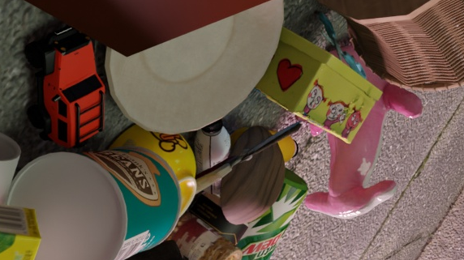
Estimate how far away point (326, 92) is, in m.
0.79
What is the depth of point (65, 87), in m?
0.55
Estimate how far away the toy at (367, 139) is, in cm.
99.8
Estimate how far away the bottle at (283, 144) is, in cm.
95.8
